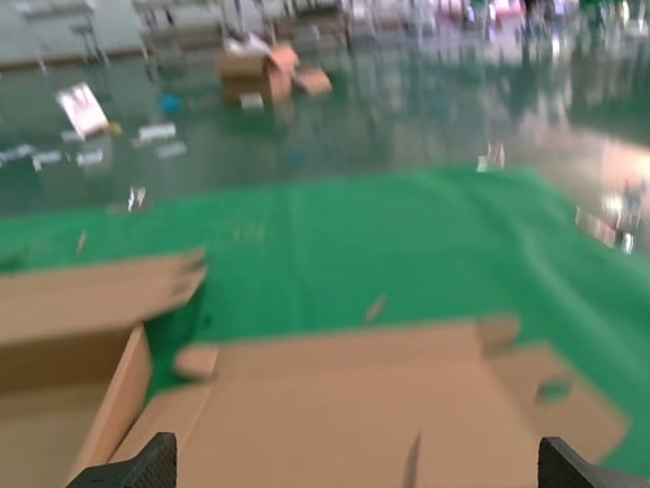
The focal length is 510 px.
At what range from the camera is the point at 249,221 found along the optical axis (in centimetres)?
72.0

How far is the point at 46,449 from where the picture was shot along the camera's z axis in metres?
0.40

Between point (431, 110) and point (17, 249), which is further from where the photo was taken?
point (431, 110)

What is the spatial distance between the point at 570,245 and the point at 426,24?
652.9 centimetres

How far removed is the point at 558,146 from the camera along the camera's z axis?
128.23 inches

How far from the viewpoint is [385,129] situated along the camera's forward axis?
3.62 metres

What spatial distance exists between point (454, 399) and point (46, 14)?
7.20 m

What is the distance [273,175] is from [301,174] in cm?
17.0

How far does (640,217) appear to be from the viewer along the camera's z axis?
2394 mm

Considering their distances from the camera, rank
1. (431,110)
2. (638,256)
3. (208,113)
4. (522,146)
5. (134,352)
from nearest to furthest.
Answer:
(134,352) < (638,256) < (522,146) < (431,110) < (208,113)

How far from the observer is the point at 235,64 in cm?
401.8

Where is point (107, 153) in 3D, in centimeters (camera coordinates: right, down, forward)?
(-152.5, -63.2, 353.1)

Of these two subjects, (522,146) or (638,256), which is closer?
(638,256)

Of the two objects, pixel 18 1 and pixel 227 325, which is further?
pixel 18 1

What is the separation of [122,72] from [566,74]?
15.988 feet

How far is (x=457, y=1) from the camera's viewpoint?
625.0 cm

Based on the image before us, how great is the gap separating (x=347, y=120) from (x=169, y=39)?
3.44 m

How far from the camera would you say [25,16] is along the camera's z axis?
592.2 cm

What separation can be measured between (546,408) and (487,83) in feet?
15.84

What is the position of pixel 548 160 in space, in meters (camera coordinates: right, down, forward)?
(1.354, -0.510, 3.058)

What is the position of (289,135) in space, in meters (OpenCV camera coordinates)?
(-0.251, -0.776, 3.623)

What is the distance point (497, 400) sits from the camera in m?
0.36

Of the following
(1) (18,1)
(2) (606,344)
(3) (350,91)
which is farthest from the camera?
(1) (18,1)
